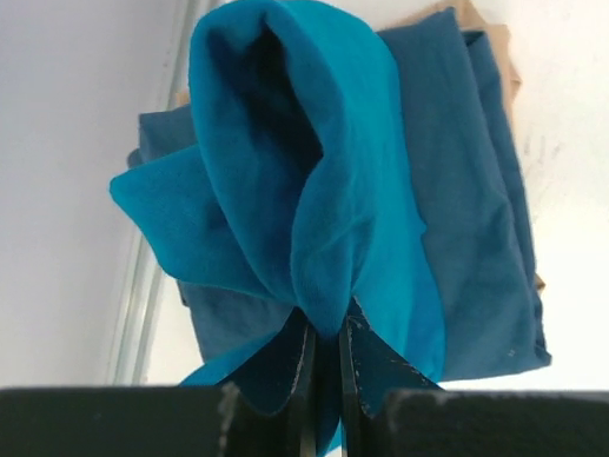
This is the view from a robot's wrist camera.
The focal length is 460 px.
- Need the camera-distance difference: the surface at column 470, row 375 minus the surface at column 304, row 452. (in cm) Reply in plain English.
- From the camera, the surface at column 470, row 375 is more distant than the surface at column 304, row 452 by 22.4 centimeters.
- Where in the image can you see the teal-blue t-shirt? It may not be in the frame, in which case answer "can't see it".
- column 332, row 197
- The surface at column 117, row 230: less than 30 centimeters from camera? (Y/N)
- N.
